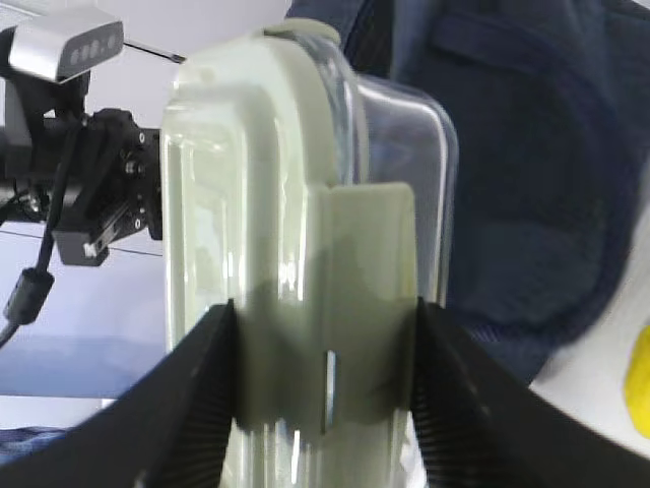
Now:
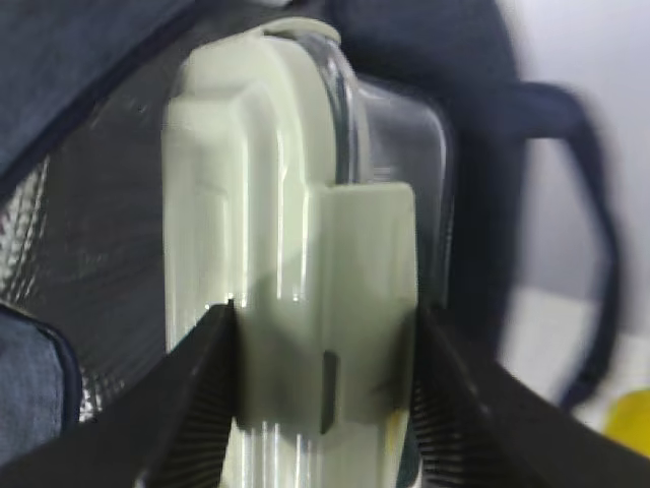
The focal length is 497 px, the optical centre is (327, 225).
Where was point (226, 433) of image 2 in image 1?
on the gripper
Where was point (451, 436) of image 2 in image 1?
on the gripper
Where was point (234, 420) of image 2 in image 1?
on the gripper
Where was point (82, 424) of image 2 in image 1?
on the gripper
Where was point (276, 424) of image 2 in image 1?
moved
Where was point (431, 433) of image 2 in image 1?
on the gripper
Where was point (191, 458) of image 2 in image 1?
on the gripper
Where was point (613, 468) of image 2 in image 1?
on the gripper
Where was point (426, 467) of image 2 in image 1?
on the gripper
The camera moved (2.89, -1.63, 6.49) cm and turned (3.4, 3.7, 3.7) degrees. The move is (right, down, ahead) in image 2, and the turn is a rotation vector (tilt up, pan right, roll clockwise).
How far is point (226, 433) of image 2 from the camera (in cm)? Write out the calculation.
Match in image 1: it moves with the camera, so can't triangulate
Depth ~ 10.1 cm
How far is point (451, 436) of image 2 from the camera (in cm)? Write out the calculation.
Match in image 1: it moves with the camera, so can't triangulate
Depth ~ 8.3 cm
